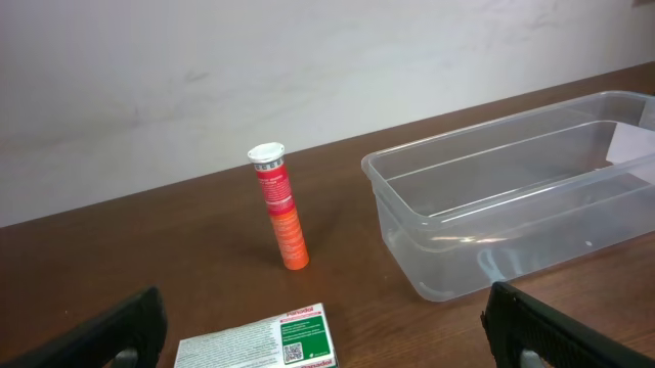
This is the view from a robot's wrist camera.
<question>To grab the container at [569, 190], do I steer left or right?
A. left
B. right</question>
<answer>B</answer>
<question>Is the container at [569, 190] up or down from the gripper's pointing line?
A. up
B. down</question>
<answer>B</answer>
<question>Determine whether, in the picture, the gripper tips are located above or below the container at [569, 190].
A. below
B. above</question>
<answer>A</answer>
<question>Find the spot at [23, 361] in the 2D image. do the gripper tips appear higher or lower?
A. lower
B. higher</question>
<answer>B</answer>
